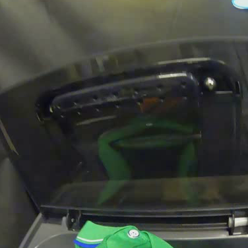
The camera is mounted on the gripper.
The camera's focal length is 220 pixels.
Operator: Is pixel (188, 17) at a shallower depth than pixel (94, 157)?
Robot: No
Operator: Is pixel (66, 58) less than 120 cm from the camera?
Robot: Yes
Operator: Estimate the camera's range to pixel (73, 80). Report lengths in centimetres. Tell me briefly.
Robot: Looks like 20.9 cm.
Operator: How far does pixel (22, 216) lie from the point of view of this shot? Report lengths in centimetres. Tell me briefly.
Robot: 65.1 cm, roughly.
